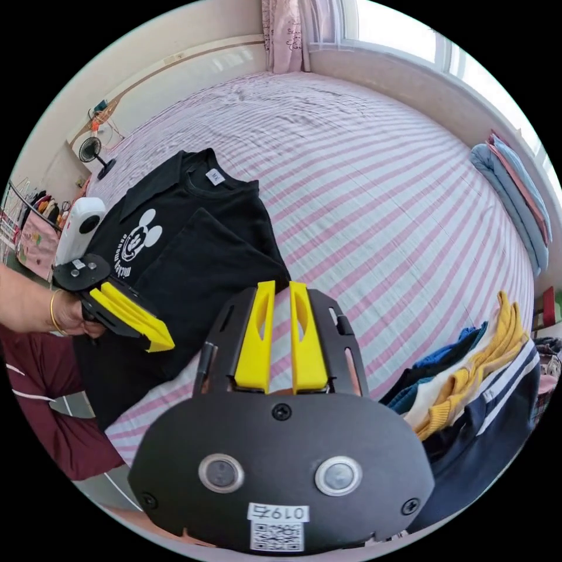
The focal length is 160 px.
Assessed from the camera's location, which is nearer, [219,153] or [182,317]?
[182,317]

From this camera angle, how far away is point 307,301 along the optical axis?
0.322 ft

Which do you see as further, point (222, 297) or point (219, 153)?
point (219, 153)

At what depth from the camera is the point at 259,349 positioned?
0.070 m

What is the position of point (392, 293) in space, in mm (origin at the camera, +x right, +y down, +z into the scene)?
(124, 12, 161)

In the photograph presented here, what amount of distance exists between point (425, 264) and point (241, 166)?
1.057 ft

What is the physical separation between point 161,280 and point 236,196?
15.6 centimetres

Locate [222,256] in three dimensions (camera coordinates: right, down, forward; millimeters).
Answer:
(-72, -32, 188)

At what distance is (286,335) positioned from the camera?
161 millimetres

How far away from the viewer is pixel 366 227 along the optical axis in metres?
0.185

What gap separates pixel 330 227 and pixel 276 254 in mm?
77

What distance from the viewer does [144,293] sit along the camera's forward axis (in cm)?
18.5

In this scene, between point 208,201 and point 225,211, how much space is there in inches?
1.72

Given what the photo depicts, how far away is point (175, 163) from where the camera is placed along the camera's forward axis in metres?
0.274

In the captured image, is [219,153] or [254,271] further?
[219,153]

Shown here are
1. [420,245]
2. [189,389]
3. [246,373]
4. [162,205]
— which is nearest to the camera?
[246,373]

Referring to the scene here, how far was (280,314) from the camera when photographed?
0.167 metres

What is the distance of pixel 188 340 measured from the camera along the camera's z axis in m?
0.160

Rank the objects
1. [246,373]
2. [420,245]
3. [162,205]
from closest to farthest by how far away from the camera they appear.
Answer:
[246,373] < [420,245] < [162,205]

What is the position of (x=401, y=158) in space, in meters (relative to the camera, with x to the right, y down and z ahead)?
(0.241, -0.253, 0.219)

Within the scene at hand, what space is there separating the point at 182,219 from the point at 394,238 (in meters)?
0.304

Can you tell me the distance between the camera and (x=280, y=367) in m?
0.151

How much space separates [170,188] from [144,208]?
0.070 meters
